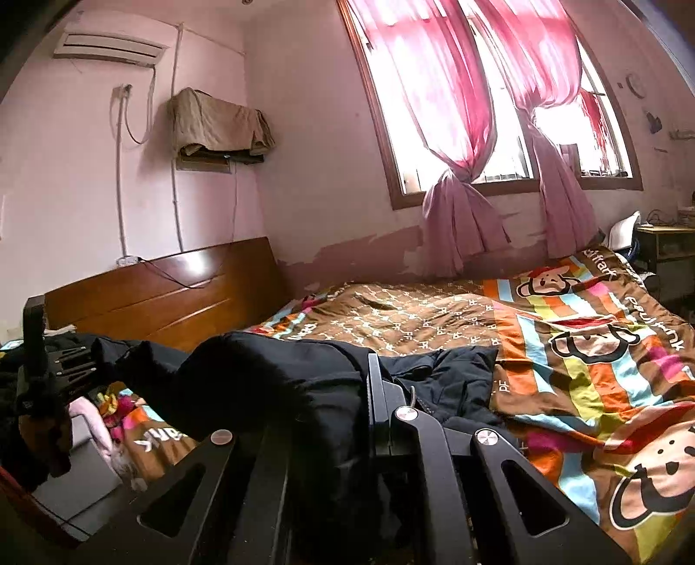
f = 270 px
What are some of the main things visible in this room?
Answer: Bed, headboard, curtains, window, air conditioner, dark jacket
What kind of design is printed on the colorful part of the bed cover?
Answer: Cartoon monkey faces and colorful stripes
Is the quilt at (564, 347) nearer than 1 m to the camera or not? True or false?
Answer: true
2 m: is the wooden headboard at (164, 287) farther than that from the camera? True or false?
Answer: false
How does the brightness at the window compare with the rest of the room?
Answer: The window is very bright and washed out, while the rest of the room is dimmer.
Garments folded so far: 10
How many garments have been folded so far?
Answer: 10 garments have been folded so far.
